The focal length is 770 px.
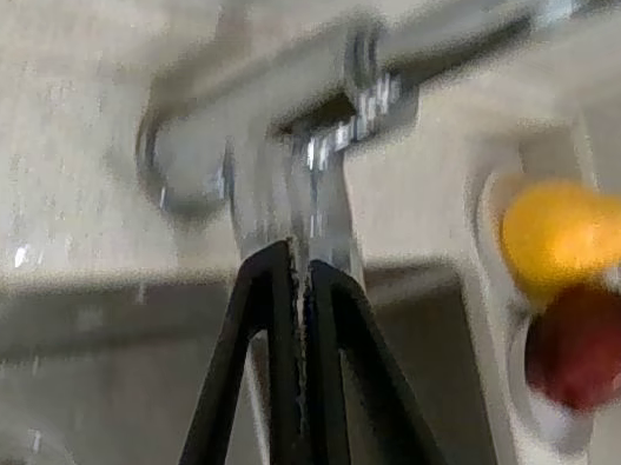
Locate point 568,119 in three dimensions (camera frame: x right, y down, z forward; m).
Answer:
(0.191, -0.083, 0.612)

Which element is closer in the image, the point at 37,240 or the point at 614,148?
the point at 37,240

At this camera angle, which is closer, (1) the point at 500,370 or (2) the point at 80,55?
(2) the point at 80,55

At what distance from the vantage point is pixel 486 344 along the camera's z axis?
52.8 centimetres

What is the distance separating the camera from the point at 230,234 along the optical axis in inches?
14.63

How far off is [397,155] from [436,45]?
229 millimetres

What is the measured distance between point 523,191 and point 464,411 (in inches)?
6.63

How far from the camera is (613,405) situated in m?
0.57

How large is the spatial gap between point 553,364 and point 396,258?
13.4cm

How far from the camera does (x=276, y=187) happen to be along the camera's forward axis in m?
0.30

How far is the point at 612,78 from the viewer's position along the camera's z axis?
1.844 ft

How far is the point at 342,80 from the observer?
285 millimetres

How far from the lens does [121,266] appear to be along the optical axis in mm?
312

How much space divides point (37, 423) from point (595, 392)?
1.189 ft

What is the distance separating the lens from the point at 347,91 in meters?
0.29

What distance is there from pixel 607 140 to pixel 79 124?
16.84 inches

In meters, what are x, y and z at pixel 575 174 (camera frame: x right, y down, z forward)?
(0.195, -0.041, 0.603)

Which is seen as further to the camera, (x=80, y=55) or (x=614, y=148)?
(x=614, y=148)

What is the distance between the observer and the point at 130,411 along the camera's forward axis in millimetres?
527

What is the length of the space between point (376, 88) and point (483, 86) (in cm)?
24.7

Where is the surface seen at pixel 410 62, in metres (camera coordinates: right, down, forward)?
(0.033, -0.057, 0.274)
